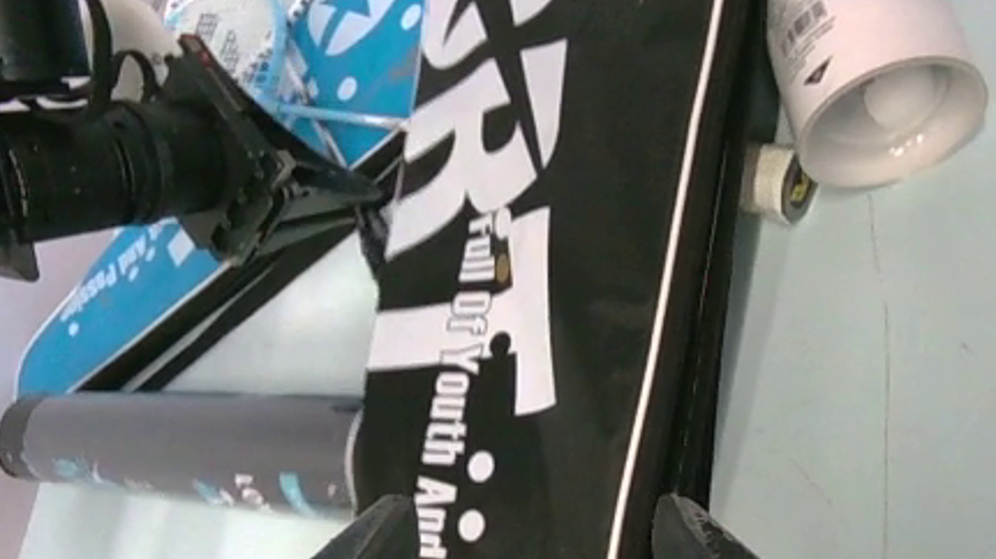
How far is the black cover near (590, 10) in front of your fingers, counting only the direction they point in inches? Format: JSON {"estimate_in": 10.8}
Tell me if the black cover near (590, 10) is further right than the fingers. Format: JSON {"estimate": true}
